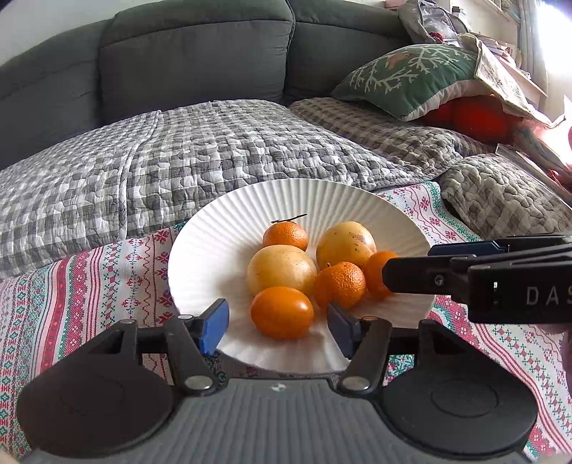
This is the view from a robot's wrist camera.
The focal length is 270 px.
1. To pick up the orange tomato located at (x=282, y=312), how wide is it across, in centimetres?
My estimate is 3.9 cm.
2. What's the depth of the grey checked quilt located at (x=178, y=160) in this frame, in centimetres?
I'd say 30.2 cm.
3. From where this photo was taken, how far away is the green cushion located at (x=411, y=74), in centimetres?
Close to 38.2 cm.
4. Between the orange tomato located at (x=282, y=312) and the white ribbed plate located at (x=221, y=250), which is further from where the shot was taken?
The white ribbed plate, it's more distant.
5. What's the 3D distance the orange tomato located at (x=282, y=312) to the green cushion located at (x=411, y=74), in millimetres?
About 495 mm, straight-line.
